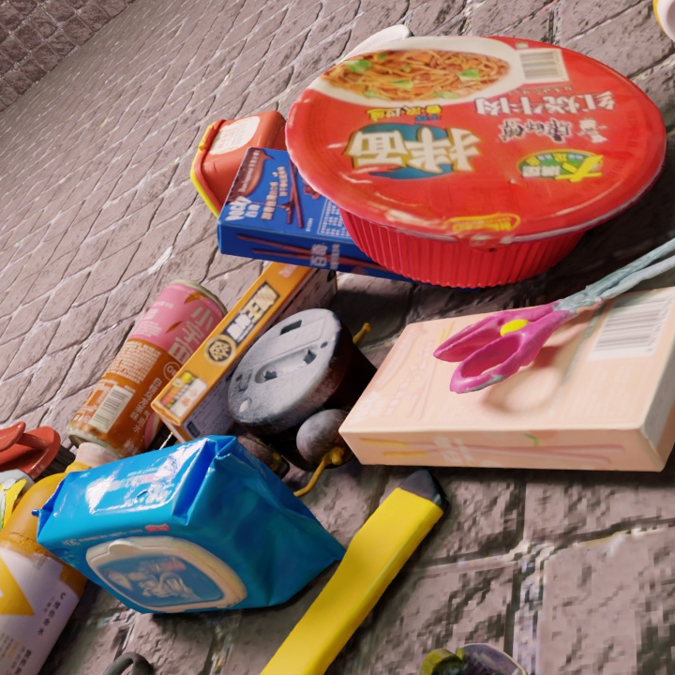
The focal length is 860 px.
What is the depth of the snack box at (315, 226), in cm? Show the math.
Endpoints: (220, 250), (413, 280)
True span ≈ 11.9 cm
Span in pixels = √((413 − 220)² + (280 − 250)²) = 195 px
Depth = focal length × true span ÷ span in pixels = 860 × 11.9 ÷ 195 = 52.5 cm
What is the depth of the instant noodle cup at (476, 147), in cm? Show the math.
Endpoints: (286, 147), (667, 147)
True span ≈ 20.8 cm
Span in pixels = 667 − 286 = 381 px
Depth = focal length × true span ÷ span in pixels = 860 × 20.8 ÷ 381 = 47.0 cm
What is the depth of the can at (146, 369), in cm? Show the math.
Endpoints: (206, 289), (100, 446)
True span ≈ 14.2 cm
Span in pixels = √((206 − 100)² + (446 − 289)²) = 189 px
Depth = focal length × true span ÷ span in pixels = 860 × 14.2 ÷ 189 = 64.6 cm
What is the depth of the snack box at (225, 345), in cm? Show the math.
Endpoints: (324, 269), (178, 441)
True span ≈ 14.6 cm
Span in pixels = √((324 − 178)² + (441 − 269)²) = 226 px
Depth = focal length × true span ÷ span in pixels = 860 × 14.6 ÷ 226 = 55.6 cm
